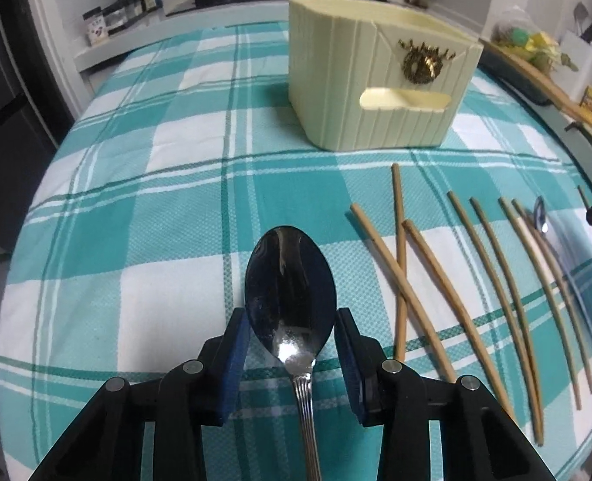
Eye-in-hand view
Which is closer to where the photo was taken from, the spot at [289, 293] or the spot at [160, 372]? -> spot at [289, 293]
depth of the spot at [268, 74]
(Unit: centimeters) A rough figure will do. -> 32
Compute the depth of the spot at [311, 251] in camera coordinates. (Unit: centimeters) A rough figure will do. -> 12
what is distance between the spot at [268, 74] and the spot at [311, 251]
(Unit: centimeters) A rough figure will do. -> 31
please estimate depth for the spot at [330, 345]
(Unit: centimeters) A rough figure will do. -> 15
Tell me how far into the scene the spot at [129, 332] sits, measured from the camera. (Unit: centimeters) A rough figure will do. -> 14
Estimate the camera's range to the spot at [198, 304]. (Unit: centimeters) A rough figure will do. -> 16
